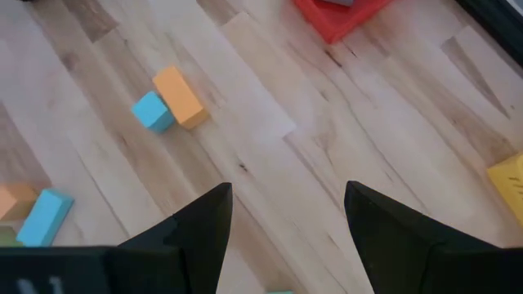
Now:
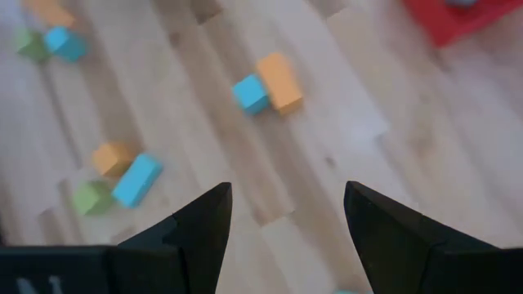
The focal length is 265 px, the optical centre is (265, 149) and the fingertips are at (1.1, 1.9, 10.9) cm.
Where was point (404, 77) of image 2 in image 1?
[303, 75]
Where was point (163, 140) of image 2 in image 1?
[69, 172]
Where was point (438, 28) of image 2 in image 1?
[322, 27]
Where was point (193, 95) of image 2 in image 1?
[95, 119]
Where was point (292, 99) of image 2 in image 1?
[195, 111]
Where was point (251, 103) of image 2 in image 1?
[153, 121]
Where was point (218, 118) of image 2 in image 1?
[126, 139]
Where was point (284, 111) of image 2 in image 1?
[191, 124]
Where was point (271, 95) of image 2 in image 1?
[172, 110]
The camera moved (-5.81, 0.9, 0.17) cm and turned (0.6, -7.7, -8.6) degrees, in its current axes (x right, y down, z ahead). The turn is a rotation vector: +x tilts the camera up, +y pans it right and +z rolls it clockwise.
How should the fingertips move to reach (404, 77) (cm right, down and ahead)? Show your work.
Match in image 1: (303, 75)
Lens distortion: small
With the camera's turn undone = (303, 75) rotated by (-0.6, 7.7, 8.6) degrees = (351, 85)
Parallax in x = 351 - 404 = -53 px
Pixels from centre = 351 - 265 = 86 px
Depth = (focal length * move right - pixels from centre * move ahead) / parallax = (265 * (-5.81) - 86 * 0.17) / (-53) = (-1539.65 - 14.62) / (-53) = -1554.27 / (-53) = 29.3 cm
Right of the camera ~ 15.5 cm
Down from the camera ~ -8.1 cm
From the fingertips = (right, down, depth) - fingertips = (15.5, -8.1, 29.3) - (1.1, 1.9, 10.9) = (14.4, -10.0, 18.4) cm
Between the fingers? no
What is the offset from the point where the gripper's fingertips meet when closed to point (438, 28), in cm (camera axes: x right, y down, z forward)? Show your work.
Match in image 1: (322, 27)
Lens distortion: small
With the camera's turn undone = (322, 27) rotated by (-0.6, 7.7, 8.6) degrees = (379, 38)
Parallax in x = 379 - 438 = -59 px
Pixels from centre = 379 - 265 = 114 px
Depth = (focal length * move right - pixels from centre * move ahead) / parallax = (265 * (-5.81) - 114 * 0.17) / (-59) = (-1539.65 - 19.38) / (-59) = -1559.03 / (-59) = 26.4 cm
Right of the camera ~ 17.5 cm
Down from the camera ~ -12.2 cm
From the fingertips = (right, down, depth) - fingertips = (17.5, -12.2, 26.4) - (1.1, 1.9, 10.9) = (16.4, -14.1, 15.5) cm
Between the fingers? no
